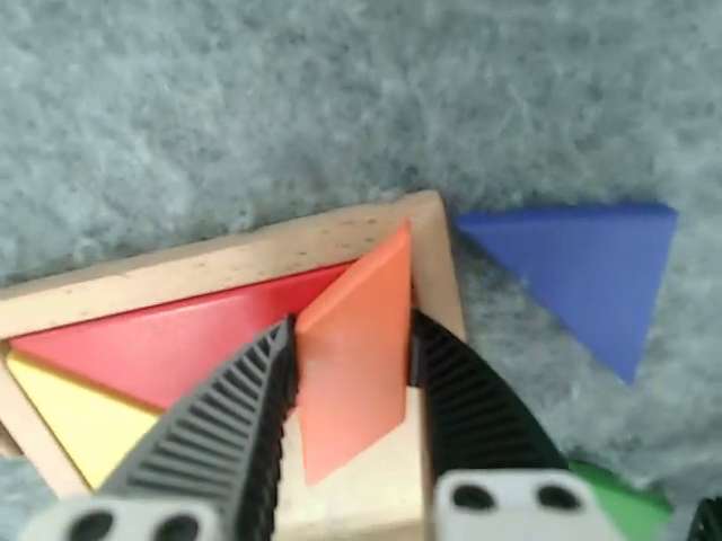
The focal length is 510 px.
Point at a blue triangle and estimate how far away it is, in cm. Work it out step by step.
Position in the image: (586, 265)
Edges: (540, 303), (634, 200)
Size in the image = √((634 − 540)² + (303 − 200)²) = 139 px
Actual size ≈ 2.7 cm
Depth = focal length × actual size / size in the image = 510 × 2.7 / 139 = 9.9 cm
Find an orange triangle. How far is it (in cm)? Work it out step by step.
Position in the image: (354, 384)
Edges: (297, 352), (408, 352)
Size in the image = 408 − 297 = 111 px
Actual size ≈ 2.5 cm
Depth = focal length × actual size / size in the image = 510 × 2.5 / 111 = 11.5 cm
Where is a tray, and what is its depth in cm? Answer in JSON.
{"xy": [225, 265], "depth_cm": 11.1}
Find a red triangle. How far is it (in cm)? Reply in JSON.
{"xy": [169, 343], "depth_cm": 12.3}
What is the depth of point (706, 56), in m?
0.09
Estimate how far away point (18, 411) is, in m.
0.14
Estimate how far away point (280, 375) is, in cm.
10.2
